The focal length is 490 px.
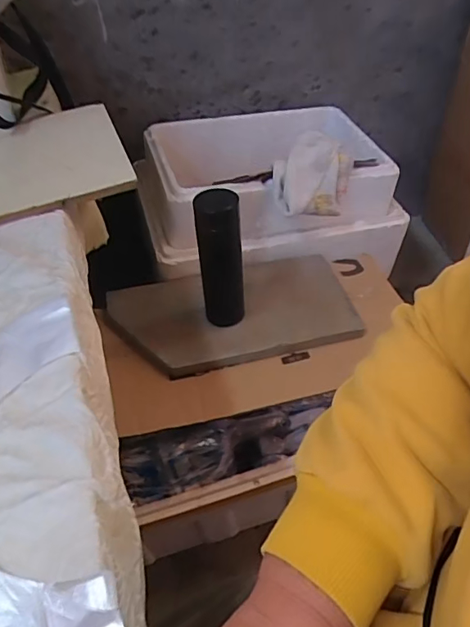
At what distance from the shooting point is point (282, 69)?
0.921 meters

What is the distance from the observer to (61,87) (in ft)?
2.601

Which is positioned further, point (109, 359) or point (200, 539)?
point (200, 539)

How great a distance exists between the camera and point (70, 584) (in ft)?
1.035

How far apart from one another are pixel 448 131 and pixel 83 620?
1.133 metres

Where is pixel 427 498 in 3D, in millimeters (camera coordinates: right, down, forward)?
(107, 103, 273)

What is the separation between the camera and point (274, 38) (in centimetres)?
87.6

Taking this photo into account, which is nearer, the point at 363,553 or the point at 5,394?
the point at 363,553

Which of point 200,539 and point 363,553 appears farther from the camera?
point 200,539

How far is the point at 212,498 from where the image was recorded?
743 millimetres

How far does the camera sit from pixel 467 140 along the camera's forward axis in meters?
1.031

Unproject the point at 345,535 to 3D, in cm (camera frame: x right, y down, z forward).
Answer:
(5.9, 11.9, 26.3)

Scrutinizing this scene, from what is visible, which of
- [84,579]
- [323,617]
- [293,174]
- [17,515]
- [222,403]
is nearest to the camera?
[323,617]

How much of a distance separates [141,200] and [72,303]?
0.474 m

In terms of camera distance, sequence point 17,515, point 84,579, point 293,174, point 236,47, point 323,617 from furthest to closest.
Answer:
point 236,47
point 293,174
point 17,515
point 84,579
point 323,617

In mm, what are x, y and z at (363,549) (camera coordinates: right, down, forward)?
(68, 125, 260)

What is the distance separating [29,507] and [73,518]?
35 millimetres

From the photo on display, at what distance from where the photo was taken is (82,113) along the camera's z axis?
69.6cm

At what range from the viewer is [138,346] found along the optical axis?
0.749 metres

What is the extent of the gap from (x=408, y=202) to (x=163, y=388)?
0.866m

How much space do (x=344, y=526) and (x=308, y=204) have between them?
2.052 ft

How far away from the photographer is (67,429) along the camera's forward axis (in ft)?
1.273

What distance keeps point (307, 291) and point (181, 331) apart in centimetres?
22.4
